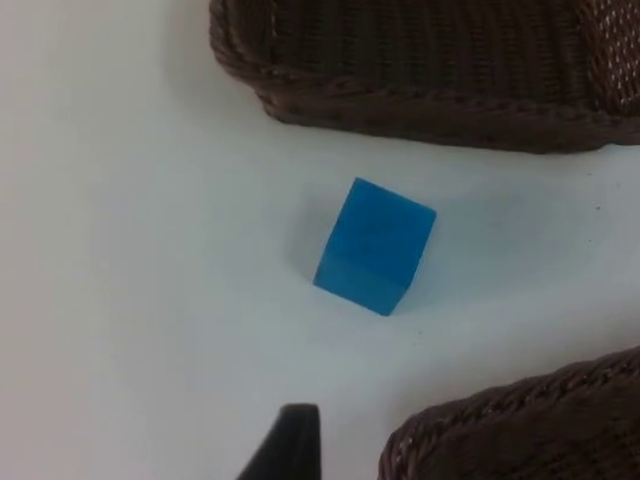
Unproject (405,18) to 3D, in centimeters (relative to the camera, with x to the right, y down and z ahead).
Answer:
(5.8, -15.1, 50.1)

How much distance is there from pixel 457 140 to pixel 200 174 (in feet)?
0.538

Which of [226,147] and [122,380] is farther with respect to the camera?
[226,147]

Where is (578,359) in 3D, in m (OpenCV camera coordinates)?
(0.152, 0.070, 0.426)

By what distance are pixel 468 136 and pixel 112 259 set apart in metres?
0.228

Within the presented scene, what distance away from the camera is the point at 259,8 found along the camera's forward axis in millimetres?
459

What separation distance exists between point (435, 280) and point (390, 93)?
11.4cm

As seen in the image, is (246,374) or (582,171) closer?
(246,374)

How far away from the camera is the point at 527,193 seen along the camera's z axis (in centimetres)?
47.1

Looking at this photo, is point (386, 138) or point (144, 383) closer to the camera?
point (144, 383)

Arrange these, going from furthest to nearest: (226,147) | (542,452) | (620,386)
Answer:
1. (226,147)
2. (542,452)
3. (620,386)

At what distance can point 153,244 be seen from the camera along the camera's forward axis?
0.416 meters

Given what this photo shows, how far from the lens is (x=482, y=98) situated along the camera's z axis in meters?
0.413

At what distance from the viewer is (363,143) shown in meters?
0.469

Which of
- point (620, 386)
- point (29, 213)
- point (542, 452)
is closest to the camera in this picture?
point (620, 386)

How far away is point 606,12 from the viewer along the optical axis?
20.04 inches

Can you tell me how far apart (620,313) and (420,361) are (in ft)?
0.439

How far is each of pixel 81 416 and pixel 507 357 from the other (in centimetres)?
23.5

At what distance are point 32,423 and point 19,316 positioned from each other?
57mm

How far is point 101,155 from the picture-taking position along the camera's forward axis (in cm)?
43.6

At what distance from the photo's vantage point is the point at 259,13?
45.6 centimetres

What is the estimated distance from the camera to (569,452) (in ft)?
1.276

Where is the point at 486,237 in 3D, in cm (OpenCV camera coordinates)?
(10.4, -0.2, 45.2)
